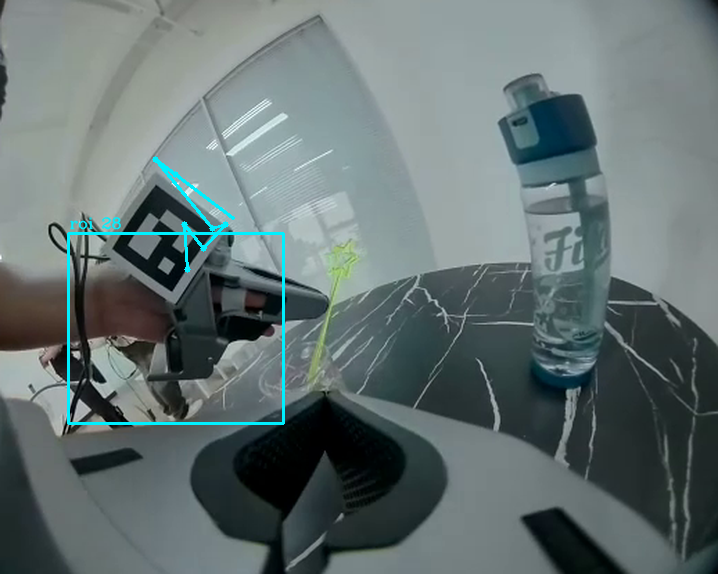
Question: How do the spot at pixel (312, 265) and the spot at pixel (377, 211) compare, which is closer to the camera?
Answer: spot at pixel (377, 211)

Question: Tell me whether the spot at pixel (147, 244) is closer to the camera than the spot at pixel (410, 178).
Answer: yep

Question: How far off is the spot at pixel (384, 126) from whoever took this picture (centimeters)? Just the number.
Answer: 108.3

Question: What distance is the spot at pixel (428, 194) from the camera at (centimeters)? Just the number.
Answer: 114.6

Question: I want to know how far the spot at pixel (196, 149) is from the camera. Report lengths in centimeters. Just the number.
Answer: 124.1

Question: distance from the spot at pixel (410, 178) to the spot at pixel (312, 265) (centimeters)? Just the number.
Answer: 87.4

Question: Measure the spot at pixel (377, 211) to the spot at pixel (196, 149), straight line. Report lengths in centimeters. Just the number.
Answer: 160.8

